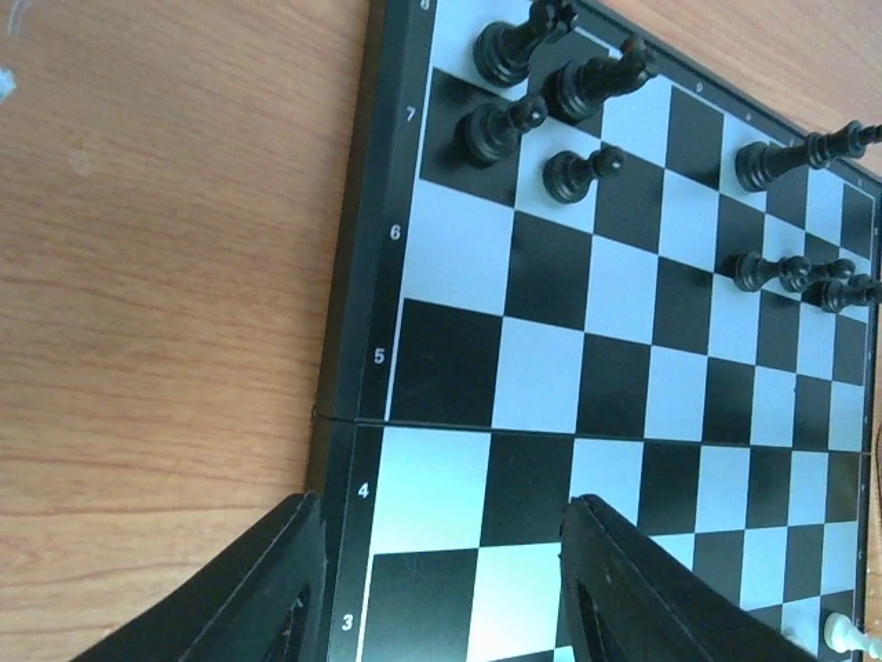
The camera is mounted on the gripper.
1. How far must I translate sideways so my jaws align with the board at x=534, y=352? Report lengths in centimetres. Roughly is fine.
Right 3cm
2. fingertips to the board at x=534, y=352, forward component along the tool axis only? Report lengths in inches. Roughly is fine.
3in
